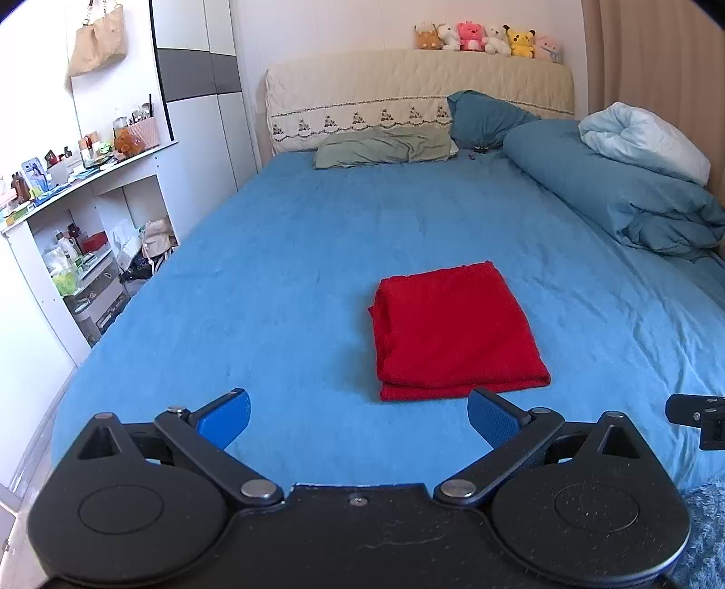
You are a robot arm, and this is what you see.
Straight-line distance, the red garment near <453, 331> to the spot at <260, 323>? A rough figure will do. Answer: roughly 0.31 metres
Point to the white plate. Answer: not found
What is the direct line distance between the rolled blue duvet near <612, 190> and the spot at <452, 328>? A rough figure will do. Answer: roughly 0.62 metres
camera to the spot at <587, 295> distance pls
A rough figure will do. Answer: roughly 0.52 metres
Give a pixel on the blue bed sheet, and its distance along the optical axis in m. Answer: <272, 272>, 0.69 metres
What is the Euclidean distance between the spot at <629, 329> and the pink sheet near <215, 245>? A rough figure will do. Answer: not found
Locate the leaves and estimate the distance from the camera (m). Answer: not in frame
